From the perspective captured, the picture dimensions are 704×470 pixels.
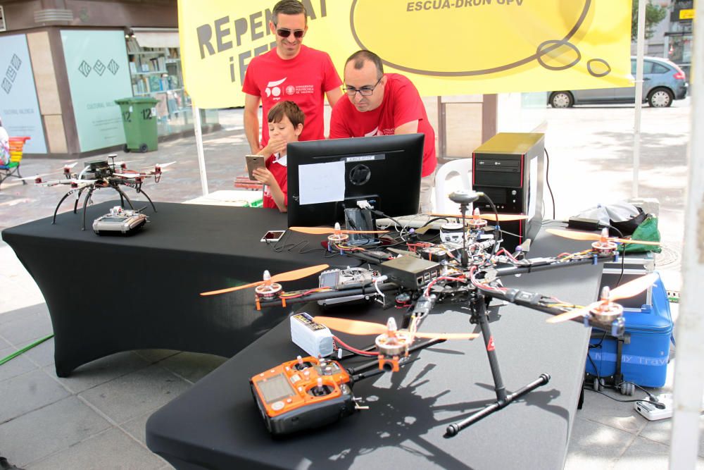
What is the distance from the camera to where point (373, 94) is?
2818mm

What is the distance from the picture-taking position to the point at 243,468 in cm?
124

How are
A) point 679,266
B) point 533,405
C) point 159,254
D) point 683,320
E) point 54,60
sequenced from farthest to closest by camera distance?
1. point 54,60
2. point 679,266
3. point 159,254
4. point 533,405
5. point 683,320

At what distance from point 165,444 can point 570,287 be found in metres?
1.44

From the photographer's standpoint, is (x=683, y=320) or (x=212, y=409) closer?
(x=683, y=320)

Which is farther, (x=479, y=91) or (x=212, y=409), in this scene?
(x=479, y=91)

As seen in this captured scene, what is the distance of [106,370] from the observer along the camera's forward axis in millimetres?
3465

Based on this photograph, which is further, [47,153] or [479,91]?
[47,153]

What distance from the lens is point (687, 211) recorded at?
0.96 meters

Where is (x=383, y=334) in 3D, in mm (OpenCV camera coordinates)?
(62, 197, 1131)

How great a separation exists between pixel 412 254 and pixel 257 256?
0.88 m

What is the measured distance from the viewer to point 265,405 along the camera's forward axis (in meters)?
1.29

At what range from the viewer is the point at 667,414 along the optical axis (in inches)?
103

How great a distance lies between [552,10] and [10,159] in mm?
8122

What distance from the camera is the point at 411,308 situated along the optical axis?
1360mm

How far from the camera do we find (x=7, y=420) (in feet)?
9.82

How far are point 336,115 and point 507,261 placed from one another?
180cm

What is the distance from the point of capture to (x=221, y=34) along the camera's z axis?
525 cm

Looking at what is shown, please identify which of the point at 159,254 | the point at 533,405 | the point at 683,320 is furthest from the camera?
the point at 159,254

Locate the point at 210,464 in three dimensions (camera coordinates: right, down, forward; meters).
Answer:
(-0.32, 0.52, 1.29)

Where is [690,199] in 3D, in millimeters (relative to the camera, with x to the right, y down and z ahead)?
(568, -60, 956)

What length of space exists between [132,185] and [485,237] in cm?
212

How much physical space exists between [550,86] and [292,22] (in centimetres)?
203
